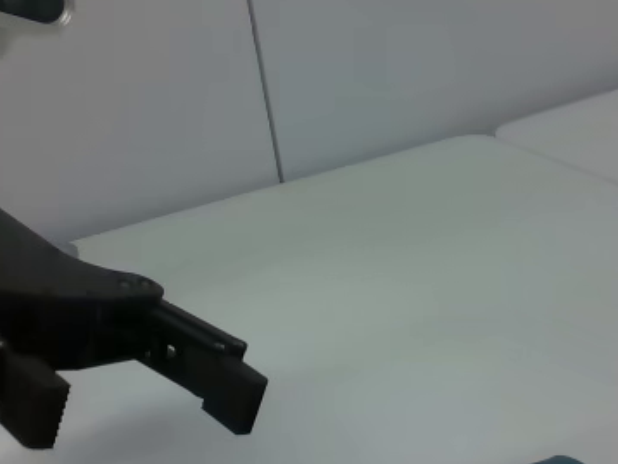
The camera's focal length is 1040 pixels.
Please report the distance between the lens and the point at (73, 68). (Unit: centimeters) No need to be exact. Answer in a sentence.
It's about 80 cm away.
Please report the distance between the lens and the point at (610, 313). (Unit: centimeters) No need to be exact. Answer in a sentence.
It's about 56 cm away.
Please report the distance between the lens and the point at (223, 107). (Unit: centimeters) No need to be exact. Answer in a sentence.
It's about 85 cm away.
Please report the distance between the lens and the point at (280, 328). (Unit: centimeters) No need to be exact. Answer in a sentence.
It's about 62 cm away.
Please report the distance between the lens and the point at (306, 335). (Unit: centimeters) No need to be exact. Answer in a sentence.
It's about 60 cm away.
Please report the distance between the lens and the point at (390, 106). (Unit: centimeters) No need to be exact. Answer in a sentence.
It's about 91 cm away.
